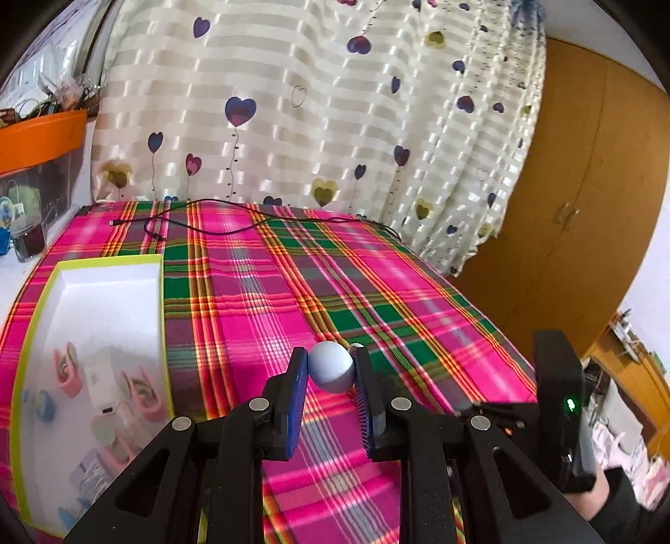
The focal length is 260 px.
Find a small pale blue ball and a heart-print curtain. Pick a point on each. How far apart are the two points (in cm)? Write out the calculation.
Small pale blue ball: at (331, 367), depth ≈ 10.5 cm
Heart-print curtain: at (314, 105), depth ≈ 49.2 cm
Offset across the image ≈ 46.1 cm
Depth offset = 49.2 - 10.5 = 38.7 cm
Total distance = sqrt(offset across the image^2 + depth offset^2) = sqrt(46.1^2 + 38.7^2) = 60.2 cm
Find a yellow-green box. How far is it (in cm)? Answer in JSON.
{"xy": [161, 318], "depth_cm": 18.7}
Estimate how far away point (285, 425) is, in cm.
6.8
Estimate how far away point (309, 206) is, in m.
0.650
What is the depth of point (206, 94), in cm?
36.6
